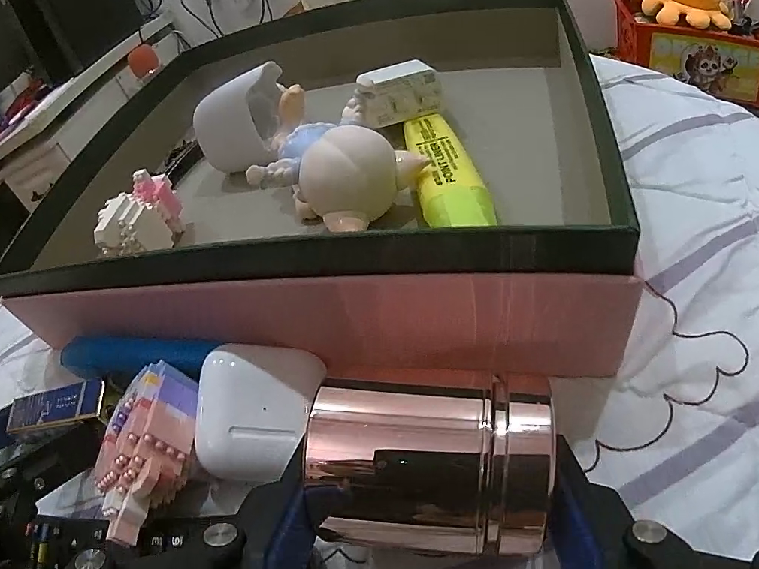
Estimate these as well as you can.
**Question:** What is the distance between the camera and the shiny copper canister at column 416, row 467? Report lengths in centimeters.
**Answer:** 9.1 centimeters.

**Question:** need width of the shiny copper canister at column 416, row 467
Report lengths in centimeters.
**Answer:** 5.3 centimeters.

